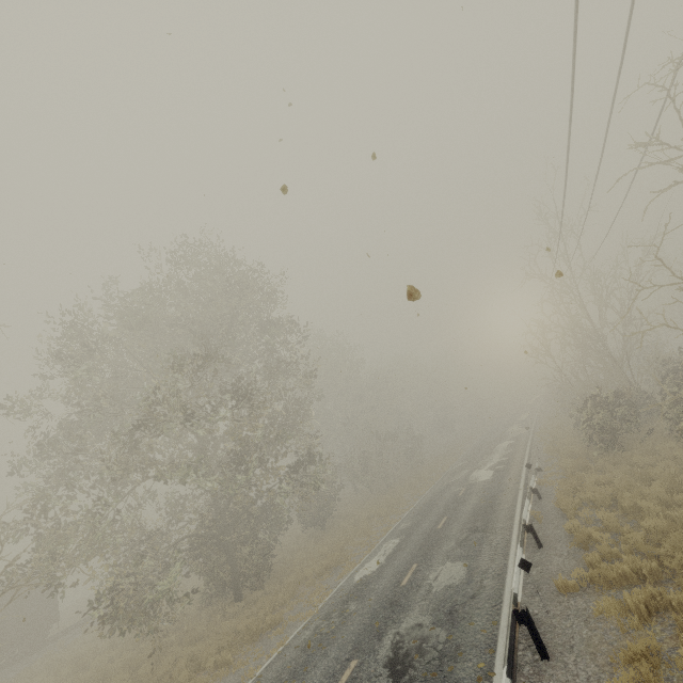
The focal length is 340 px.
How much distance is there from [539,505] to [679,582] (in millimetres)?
7861

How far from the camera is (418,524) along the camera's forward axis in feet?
58.8

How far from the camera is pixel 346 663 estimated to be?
8.64 meters

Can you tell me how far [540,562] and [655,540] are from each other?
118 inches

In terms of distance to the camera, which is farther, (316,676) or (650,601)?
(316,676)

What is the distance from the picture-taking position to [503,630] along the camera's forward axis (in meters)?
7.79

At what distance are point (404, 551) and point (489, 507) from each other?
4.68 m

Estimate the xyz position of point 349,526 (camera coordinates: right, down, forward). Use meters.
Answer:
(0.55, 12.82, 23.64)

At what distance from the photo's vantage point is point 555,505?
41.9ft

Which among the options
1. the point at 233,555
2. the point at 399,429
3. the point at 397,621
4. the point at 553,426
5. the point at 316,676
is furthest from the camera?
the point at 399,429

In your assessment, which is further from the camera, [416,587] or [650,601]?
[416,587]

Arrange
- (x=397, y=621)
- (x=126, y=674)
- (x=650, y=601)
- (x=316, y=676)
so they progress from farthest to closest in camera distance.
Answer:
(x=126, y=674) > (x=397, y=621) > (x=316, y=676) > (x=650, y=601)

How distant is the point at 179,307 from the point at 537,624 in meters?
19.0

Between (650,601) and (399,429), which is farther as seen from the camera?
(399,429)

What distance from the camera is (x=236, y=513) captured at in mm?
19094

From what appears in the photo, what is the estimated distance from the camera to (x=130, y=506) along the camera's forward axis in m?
17.2

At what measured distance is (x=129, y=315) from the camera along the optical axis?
16.1m

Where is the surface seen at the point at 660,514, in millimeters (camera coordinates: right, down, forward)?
(9503, 5173, 10188)

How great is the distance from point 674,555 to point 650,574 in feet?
2.63

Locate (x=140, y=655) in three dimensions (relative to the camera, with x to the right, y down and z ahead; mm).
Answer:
(-9020, 14092, 15312)

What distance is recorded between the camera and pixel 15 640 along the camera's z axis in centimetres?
2162

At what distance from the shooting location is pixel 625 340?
850 inches
